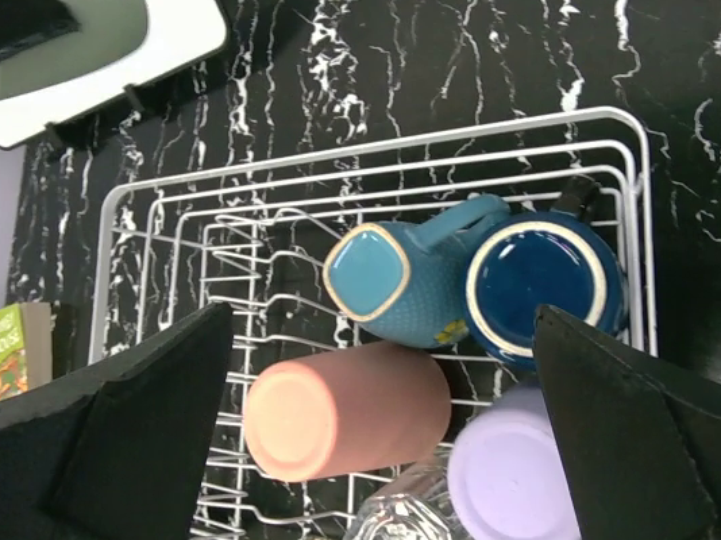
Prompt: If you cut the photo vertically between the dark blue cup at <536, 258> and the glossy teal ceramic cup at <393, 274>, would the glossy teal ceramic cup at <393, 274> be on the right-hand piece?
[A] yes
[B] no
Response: B

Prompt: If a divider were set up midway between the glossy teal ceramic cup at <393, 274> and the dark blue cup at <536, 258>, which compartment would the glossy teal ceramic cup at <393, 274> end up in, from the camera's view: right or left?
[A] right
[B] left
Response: B

